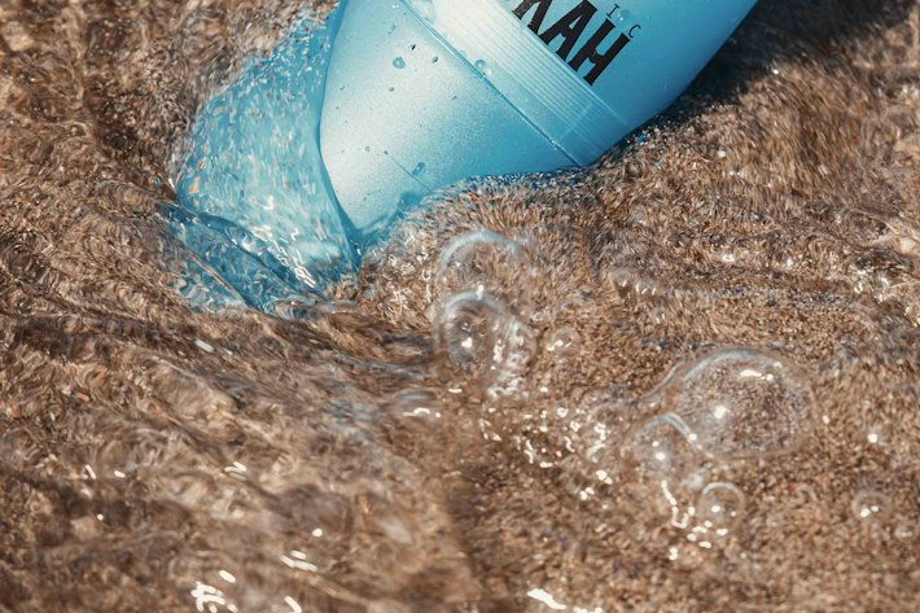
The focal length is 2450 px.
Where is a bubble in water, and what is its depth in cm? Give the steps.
Position in the image: (740, 403)
Edge pixels: (669, 392), (809, 415)
Apparent span = √((809 − 669)² + (415 − 392)²) = 142 px
True span ≈ 1.4 cm
Depth = focal length × true span ÷ apparent span = 2450 × 1.4 ÷ 142 = 24.2 cm
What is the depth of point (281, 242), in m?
0.248
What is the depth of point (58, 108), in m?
0.266
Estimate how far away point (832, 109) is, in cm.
26.7
